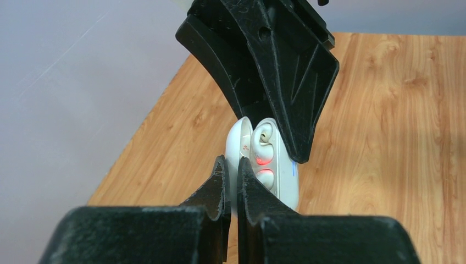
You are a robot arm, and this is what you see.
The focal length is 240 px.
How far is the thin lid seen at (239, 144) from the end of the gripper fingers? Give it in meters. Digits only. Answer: 0.014
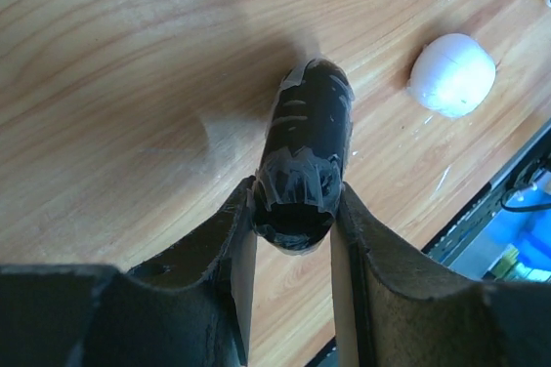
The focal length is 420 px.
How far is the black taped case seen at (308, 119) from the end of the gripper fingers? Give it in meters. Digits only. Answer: 0.037
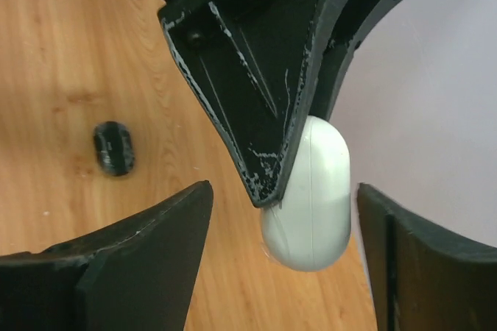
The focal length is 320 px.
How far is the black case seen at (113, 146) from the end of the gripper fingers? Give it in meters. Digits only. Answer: 0.294
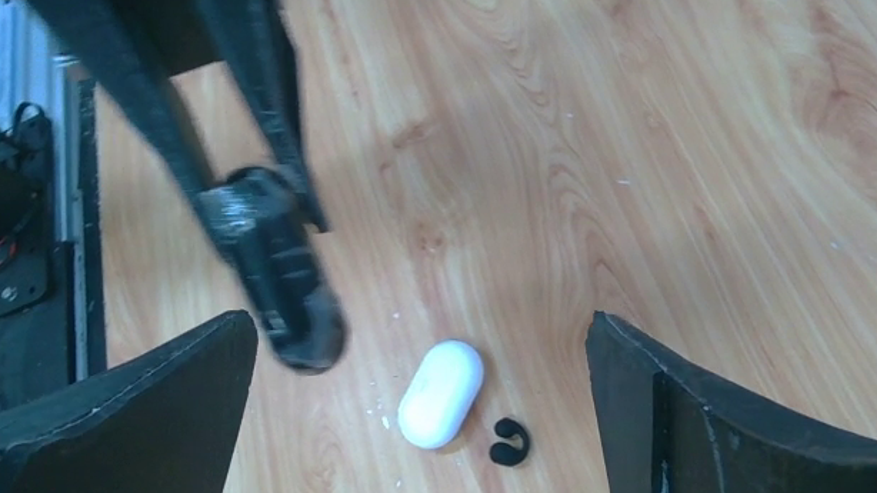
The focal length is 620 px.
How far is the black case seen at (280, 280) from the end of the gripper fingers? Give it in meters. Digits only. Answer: 0.047
